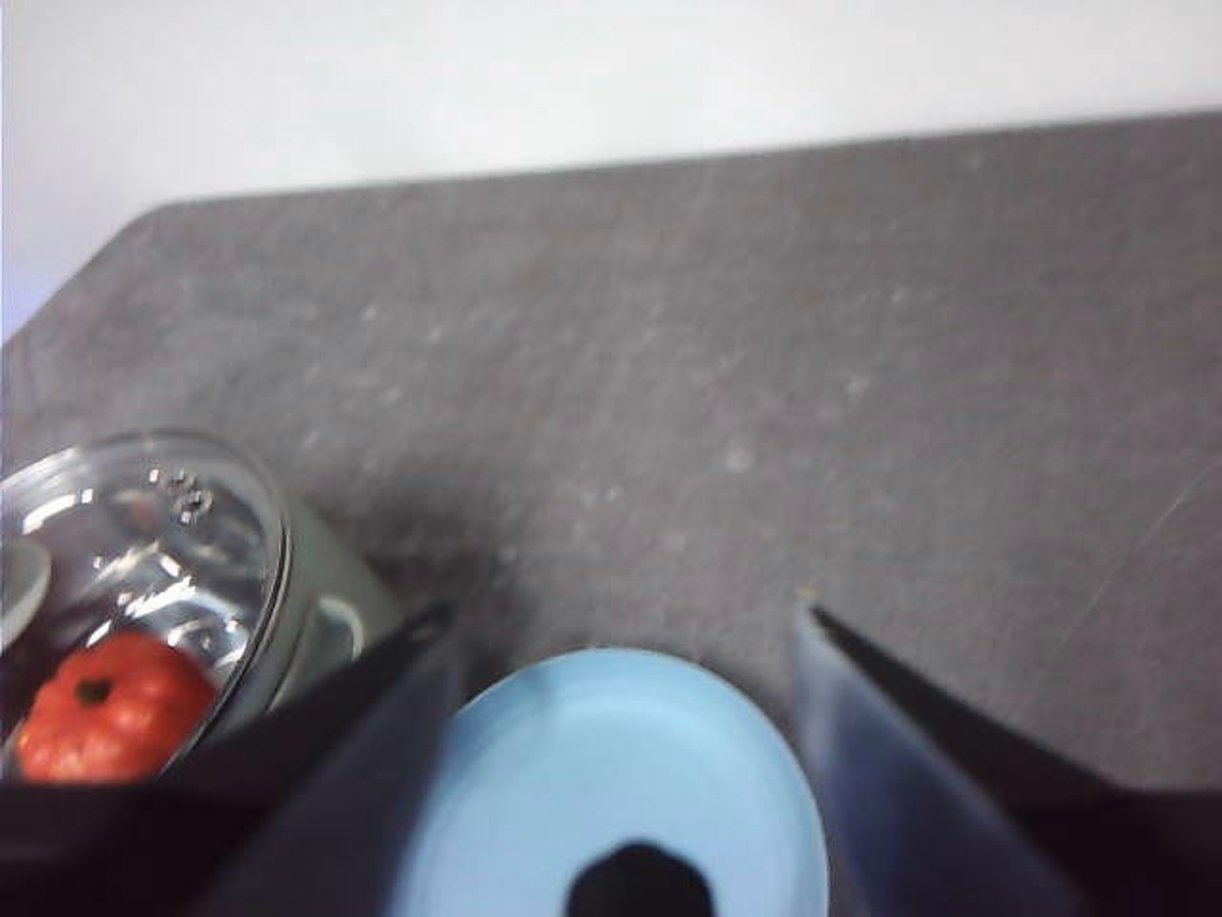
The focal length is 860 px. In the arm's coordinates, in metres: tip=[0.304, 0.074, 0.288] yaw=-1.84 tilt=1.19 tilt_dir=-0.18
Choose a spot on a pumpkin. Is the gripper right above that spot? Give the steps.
Pumpkin: at (115, 707)
Where the gripper would land: below the picture
Error right in the picture ≈ -0.261 m
Error up in the picture ≈ 0.114 m
Picture right, in the arm's axes = (cos(yaw), sin(yaw)) = (cos(-1.84), sin(-1.84)) = (-0.266, -0.964)
Picture up, in the arm's axes = (-sin(yaw), cos(yaw)) = (0.964, -0.266)
Move = error right × picture right + error up × picture up = -0.261 × (-0.266, -0.964) + 0.114 × (0.964, -0.266) = (0.179, 0.221) m
Goal = tip + move = (0.304, 0.074) + (0.179, 0.221) = (0.483, 0.295) m
Distance to move = √(0.179² + 0.221²) = 0.284 m
Lined up (within 0.02 m)? 0.284 ≥ 0.02, so no
